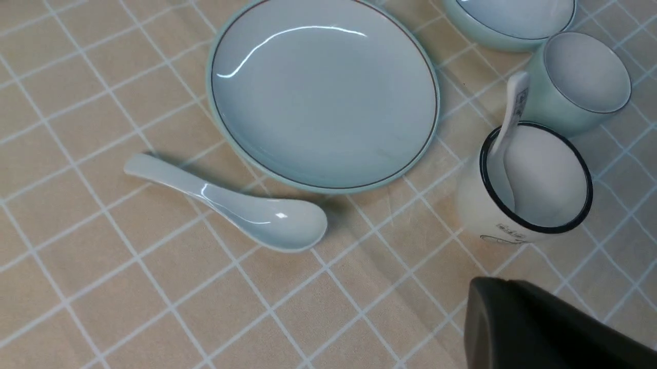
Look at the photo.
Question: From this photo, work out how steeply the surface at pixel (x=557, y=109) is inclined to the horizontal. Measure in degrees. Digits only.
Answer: 84

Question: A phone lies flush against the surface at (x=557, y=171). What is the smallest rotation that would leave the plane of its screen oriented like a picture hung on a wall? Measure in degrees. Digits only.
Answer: 23

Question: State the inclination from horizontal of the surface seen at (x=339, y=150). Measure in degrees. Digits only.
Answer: 10

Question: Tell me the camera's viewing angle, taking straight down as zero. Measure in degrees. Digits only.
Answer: 25

